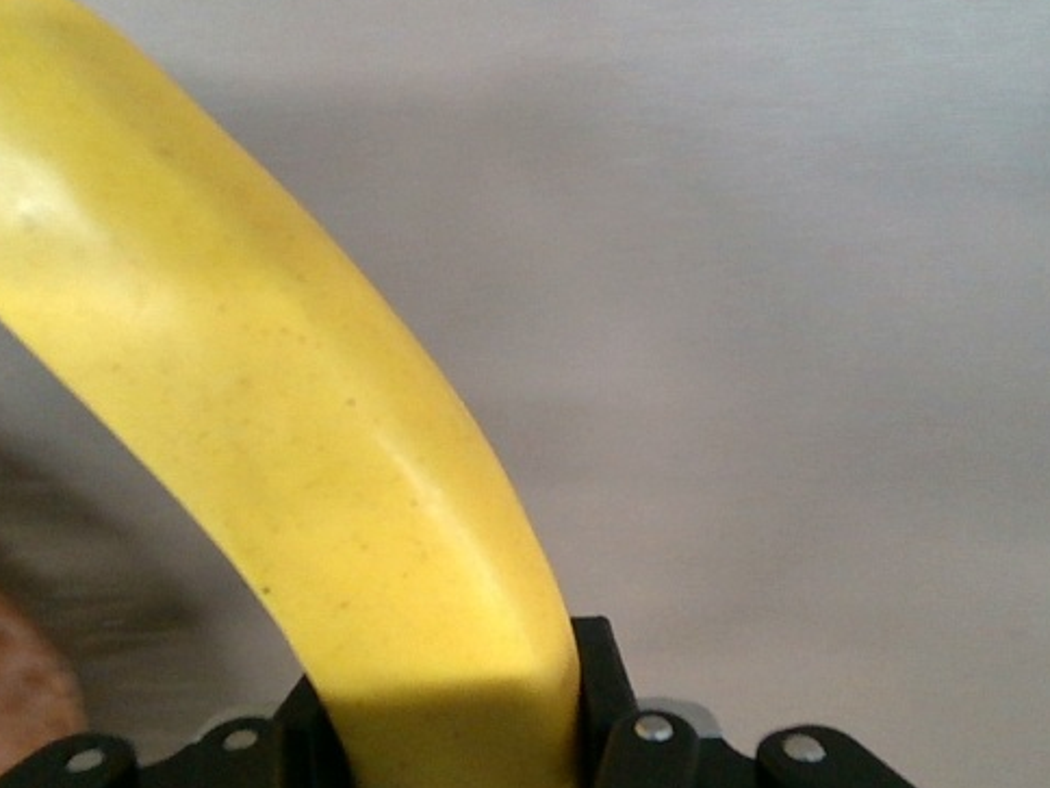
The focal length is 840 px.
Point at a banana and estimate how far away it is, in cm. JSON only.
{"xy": [50, 163], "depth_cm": 9.1}
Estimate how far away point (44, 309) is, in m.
0.095
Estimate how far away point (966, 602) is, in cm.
29.5
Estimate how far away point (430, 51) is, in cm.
24.2
